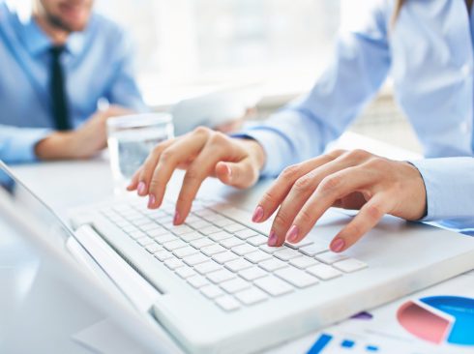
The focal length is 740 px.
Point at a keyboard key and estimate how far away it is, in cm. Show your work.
Location: (296, 277)
Edges: (276, 271), (317, 282)
Apparent size = sqrt((317 - 276)**2 + (282 - 271)**2) = 42 px
Actual size ~ 2.9 cm
Distance from the camera = focal length * actual size / apparent size = 740 * 2.9 / 42 = 51.1 cm
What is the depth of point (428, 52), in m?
0.88
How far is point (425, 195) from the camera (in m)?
0.58
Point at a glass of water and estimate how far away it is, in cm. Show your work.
Location: (134, 142)
Edges: (112, 175), (157, 113)
Apparent size = sqrt((157 - 112)**2 + (175 - 113)**2) = 77 px
Actual size ~ 9.9 cm
Distance from the camera = focal length * actual size / apparent size = 740 * 9.9 / 77 = 95.1 cm
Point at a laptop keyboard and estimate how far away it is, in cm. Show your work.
Location: (227, 254)
Edges: (100, 210), (363, 268)
Apparent size = sqrt((363 - 100)**2 + (268 - 210)**2) = 269 px
Actual size ~ 19.3 cm
Distance from the camera = focal length * actual size / apparent size = 740 * 19.3 / 269 = 53.1 cm
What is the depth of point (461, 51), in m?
0.85
